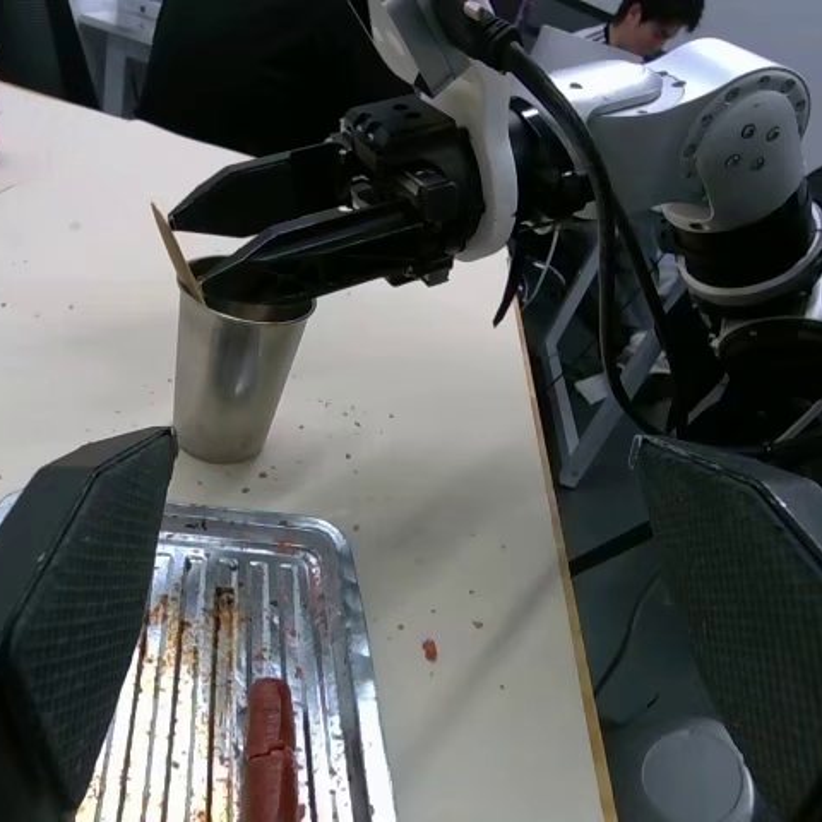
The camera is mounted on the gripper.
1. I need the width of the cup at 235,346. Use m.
Around 0.048 meters, I'd say.
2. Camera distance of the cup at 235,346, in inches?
It's 10.7 inches away.
